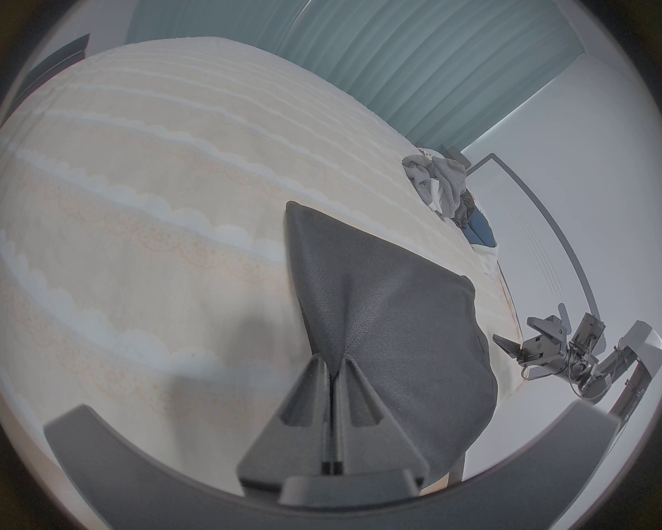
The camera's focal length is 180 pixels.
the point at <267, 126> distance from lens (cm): 18
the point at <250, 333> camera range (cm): 9
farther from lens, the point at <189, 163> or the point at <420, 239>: point at <420, 239>
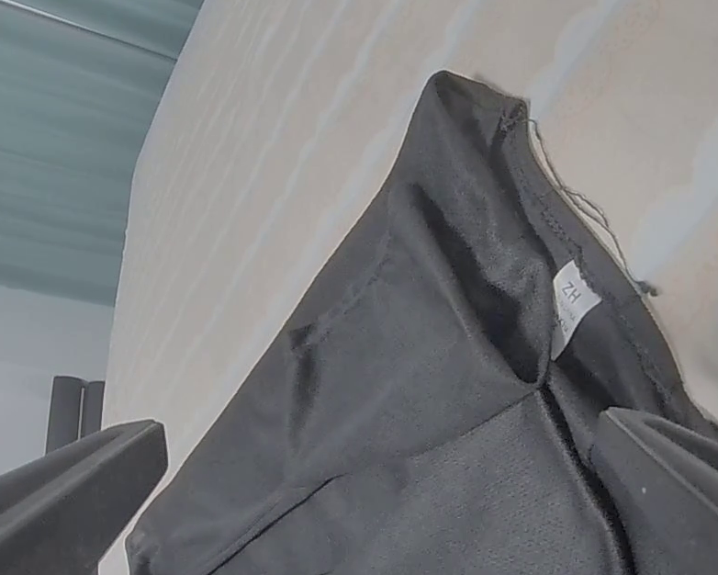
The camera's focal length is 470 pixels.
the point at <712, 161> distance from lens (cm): 11
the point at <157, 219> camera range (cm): 86
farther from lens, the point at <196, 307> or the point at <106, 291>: point at <106, 291>
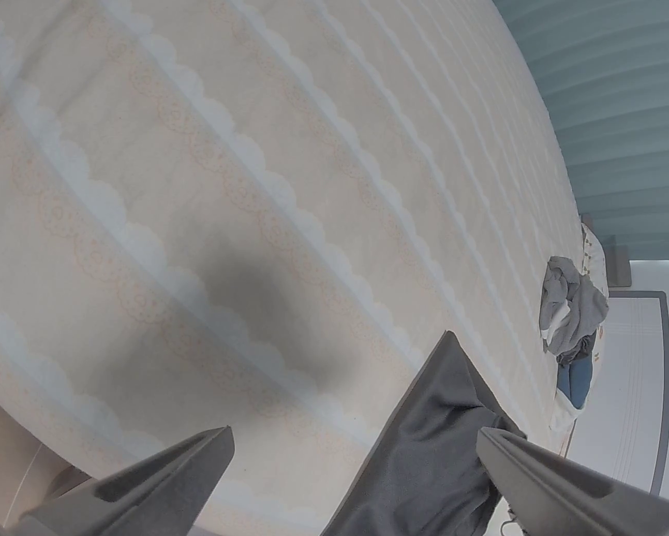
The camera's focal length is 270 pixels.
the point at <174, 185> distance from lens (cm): 12
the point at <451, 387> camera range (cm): 23
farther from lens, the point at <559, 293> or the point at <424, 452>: point at <559, 293>
